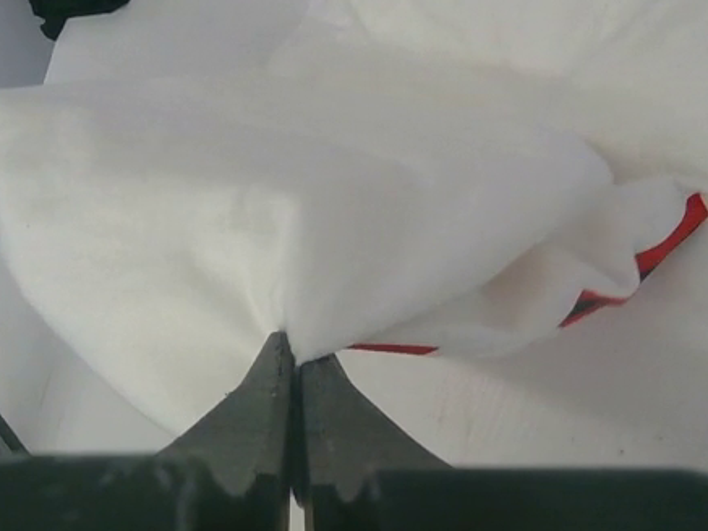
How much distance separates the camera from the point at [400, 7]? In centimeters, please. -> Around 37.2 cm.
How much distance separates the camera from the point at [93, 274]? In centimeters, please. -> Around 18.8 cm.
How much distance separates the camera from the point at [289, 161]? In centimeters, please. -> Around 17.5 cm.
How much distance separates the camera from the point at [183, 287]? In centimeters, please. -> Around 16.8 cm.
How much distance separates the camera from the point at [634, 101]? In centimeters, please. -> Around 26.9 cm.
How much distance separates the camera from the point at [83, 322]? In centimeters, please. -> Around 18.5 cm.
